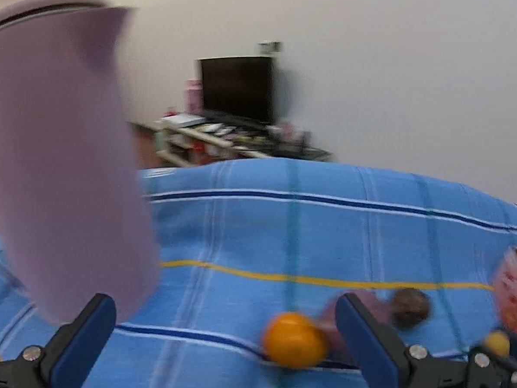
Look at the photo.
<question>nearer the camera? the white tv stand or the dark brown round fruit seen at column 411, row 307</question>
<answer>The dark brown round fruit.</answer>
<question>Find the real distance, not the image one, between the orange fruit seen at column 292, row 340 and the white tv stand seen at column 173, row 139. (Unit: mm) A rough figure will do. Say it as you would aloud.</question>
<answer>Two thousand two hundred eighty-three millimetres.</answer>
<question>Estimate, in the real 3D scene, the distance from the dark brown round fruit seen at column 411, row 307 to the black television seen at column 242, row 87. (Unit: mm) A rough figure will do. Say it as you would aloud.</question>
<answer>One thousand seven hundred fifty millimetres.</answer>
